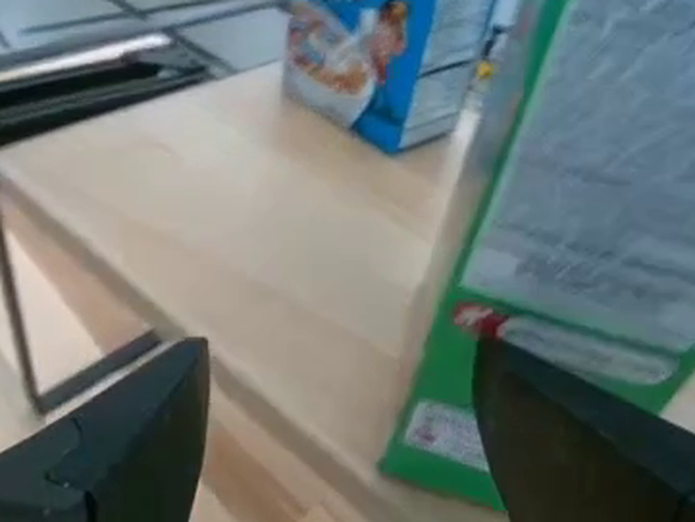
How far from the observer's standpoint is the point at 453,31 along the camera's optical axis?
24.1 centimetres

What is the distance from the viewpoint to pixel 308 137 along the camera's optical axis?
26.3cm

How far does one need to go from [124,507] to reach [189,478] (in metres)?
0.027

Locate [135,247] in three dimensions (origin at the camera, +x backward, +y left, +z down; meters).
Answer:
(-0.192, 0.068, -0.004)

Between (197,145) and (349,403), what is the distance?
0.426ft

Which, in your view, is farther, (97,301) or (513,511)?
(97,301)

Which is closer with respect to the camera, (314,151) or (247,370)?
(247,370)

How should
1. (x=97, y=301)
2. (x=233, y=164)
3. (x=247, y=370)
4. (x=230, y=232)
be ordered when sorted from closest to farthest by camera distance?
(x=247, y=370), (x=230, y=232), (x=233, y=164), (x=97, y=301)

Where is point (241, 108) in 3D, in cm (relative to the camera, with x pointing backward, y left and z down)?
(-27.1, 4.7, -6.7)

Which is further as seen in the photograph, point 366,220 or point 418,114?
point 418,114

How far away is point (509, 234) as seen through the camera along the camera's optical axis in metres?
0.105

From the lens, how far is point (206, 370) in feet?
0.336

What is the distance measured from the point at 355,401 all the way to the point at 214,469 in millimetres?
166

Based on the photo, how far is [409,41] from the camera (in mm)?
236

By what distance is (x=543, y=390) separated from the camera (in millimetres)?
86

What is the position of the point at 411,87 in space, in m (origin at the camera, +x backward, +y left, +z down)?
(-0.244, -0.024, -0.067)

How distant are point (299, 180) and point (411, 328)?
0.088 meters

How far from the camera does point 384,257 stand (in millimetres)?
211

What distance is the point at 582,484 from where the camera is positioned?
0.076 meters

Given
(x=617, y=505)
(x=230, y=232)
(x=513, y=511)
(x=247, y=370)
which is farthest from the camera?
(x=230, y=232)

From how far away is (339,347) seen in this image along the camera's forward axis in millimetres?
176

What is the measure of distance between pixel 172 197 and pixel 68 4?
3249 millimetres

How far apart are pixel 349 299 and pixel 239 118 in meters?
0.112
